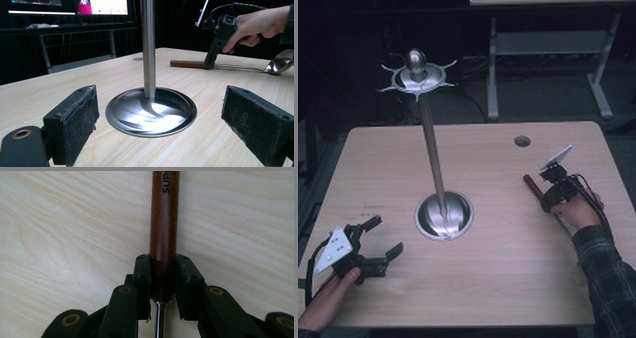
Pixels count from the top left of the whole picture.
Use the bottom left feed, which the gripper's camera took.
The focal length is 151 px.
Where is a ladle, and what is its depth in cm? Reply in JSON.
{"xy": [164, 233], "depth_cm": 8.1}
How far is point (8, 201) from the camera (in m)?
0.125
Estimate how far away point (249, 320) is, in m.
0.049
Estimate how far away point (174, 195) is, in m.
0.080
